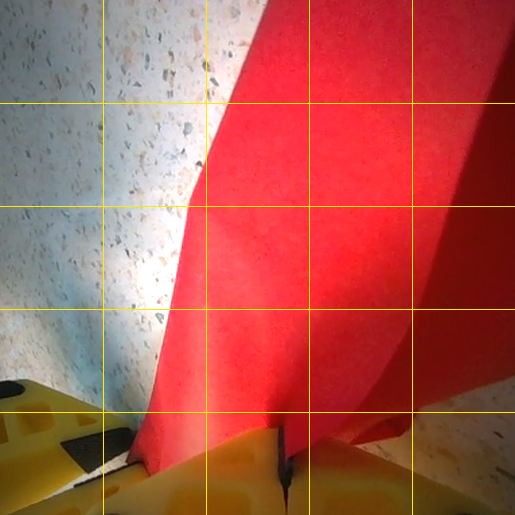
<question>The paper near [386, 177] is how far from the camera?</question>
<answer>roughly 2.8 in</answer>
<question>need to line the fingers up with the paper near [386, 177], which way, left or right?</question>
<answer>right</answer>
